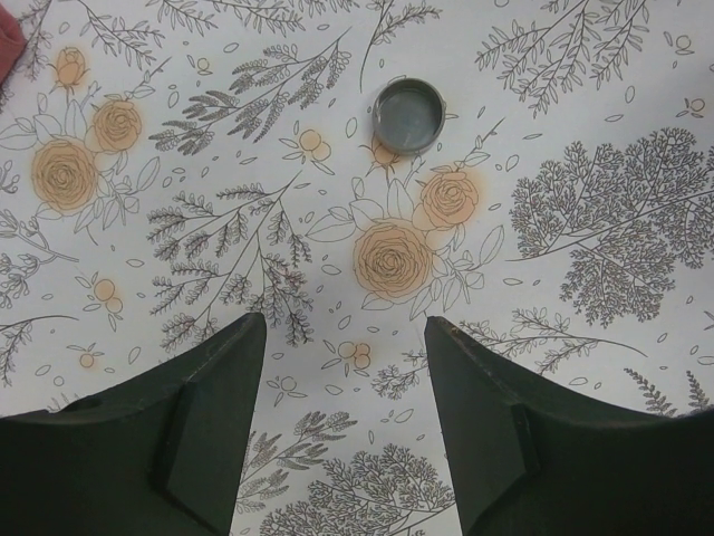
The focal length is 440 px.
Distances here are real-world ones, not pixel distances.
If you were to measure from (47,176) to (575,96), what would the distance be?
27.4 centimetres

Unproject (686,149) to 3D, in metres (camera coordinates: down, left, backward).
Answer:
(-0.056, -0.155, -0.198)

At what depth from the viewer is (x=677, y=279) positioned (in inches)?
8.03

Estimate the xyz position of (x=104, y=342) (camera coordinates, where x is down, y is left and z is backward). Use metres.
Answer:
(0.039, 0.136, -0.242)

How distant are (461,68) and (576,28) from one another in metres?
0.054

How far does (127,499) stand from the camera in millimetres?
63

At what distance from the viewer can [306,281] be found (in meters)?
0.225

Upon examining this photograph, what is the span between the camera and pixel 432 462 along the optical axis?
22.7cm

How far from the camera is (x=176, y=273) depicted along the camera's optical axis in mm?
233

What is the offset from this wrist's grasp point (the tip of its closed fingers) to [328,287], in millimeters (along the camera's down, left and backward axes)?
(-10, 9, -75)

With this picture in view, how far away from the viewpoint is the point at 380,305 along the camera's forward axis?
0.729ft

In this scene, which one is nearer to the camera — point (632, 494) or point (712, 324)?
point (632, 494)

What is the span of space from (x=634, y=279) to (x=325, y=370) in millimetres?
157

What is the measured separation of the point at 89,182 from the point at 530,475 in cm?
25.0

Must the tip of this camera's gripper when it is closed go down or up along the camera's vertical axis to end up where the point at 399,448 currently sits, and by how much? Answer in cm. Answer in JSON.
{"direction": "down", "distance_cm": 7.4}

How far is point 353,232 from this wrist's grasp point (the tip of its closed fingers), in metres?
0.080

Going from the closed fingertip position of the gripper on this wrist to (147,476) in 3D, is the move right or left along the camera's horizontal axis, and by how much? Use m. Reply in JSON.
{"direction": "left", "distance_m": 0.029}

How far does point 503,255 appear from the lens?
0.697ft

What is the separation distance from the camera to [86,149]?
0.232m

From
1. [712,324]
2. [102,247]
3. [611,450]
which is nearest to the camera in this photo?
[611,450]

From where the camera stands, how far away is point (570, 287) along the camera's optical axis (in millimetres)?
210

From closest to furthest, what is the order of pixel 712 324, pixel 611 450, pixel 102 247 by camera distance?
1. pixel 611 450
2. pixel 712 324
3. pixel 102 247

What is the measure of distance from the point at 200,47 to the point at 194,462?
207 millimetres

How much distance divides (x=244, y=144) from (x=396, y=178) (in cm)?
7.9

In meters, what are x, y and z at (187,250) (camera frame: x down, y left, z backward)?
(-0.011, 0.085, -0.231)

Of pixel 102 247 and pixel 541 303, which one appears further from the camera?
pixel 102 247

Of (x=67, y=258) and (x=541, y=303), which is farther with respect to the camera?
(x=67, y=258)
